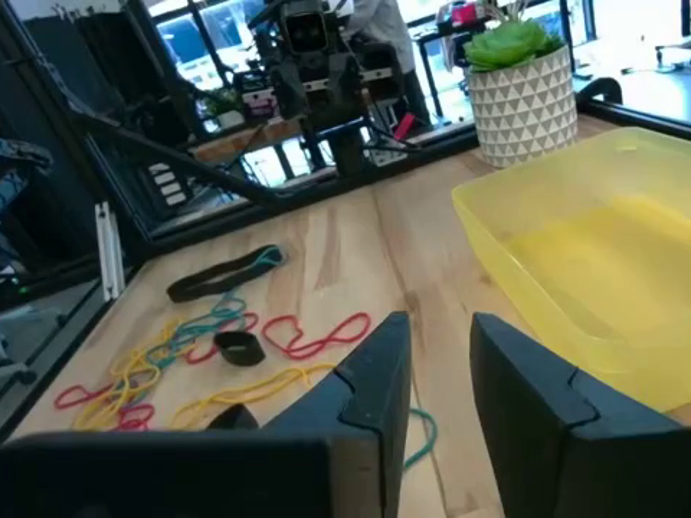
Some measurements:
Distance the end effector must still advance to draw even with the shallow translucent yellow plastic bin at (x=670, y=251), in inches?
9.7 inches or so.
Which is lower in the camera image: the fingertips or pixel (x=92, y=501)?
Pixel (x=92, y=501) is lower in the camera image.
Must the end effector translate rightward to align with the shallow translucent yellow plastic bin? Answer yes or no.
Yes
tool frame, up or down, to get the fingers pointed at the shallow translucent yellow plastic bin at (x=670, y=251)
Move down.
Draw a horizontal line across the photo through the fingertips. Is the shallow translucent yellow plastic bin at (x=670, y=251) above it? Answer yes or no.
Yes.
